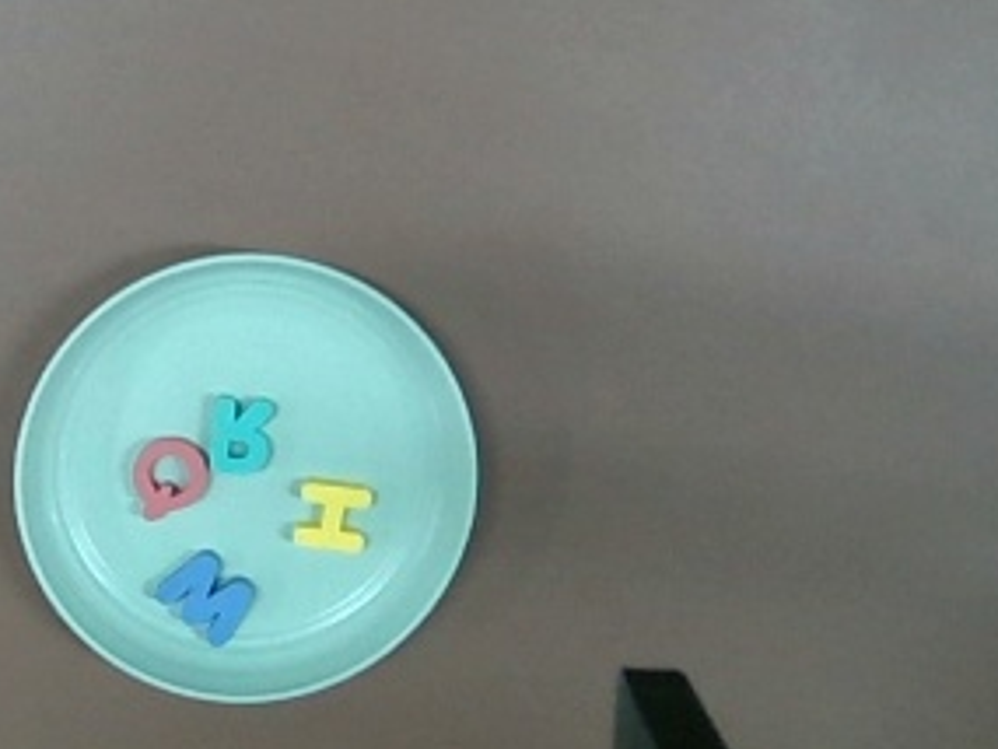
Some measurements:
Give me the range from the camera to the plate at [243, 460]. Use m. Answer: Approximately 0.603 m.
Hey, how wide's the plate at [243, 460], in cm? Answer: Approximately 20.0 cm.
